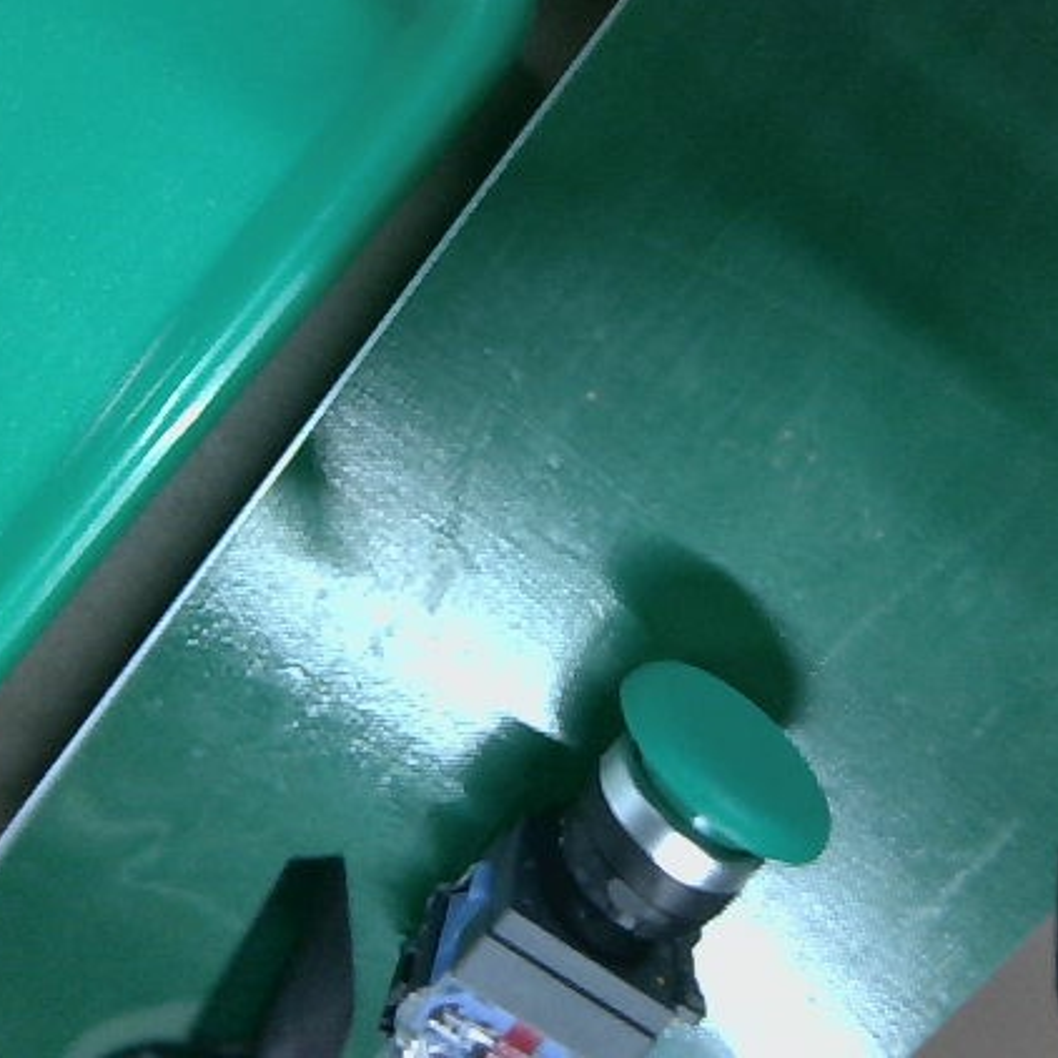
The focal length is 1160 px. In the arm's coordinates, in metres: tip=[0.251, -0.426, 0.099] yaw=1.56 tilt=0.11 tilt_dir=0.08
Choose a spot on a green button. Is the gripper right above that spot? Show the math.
Green button: at (668, 841)
Going straight down, the gripper lands at: (691, 845)
Offset right in the image ≈ -0.004 m
Offset up in the image ≈ 0.001 m
Image right, in the arm's axes = (cos(yaw), sin(yaw)) = (cos(1.56), sin(1.56)) = (0.011, 1.000)
Image up, in the arm's axes = (-sin(yaw), cos(yaw)) = (-1.000, 0.011)
Move = offset right · image right + offset up · image up = -0.004 · (0.011, 1.000) + 0.001 · (-1.000, 0.011) = (-0.001, -0.004) m
Goal = tip + move = (0.251, -0.426) + (-0.001, -0.004) = (0.250, -0.430) m
Distance to move = √((-0.001)² + (-0.004)²) = 0.004 m
Lined up (within 0.02 m)? 0.004 < 0.02, so yes
